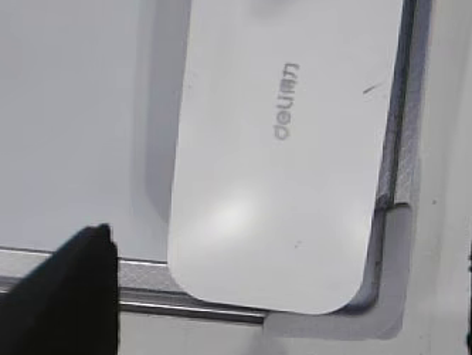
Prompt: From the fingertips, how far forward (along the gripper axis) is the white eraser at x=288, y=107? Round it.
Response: Roughly 9 centimeters

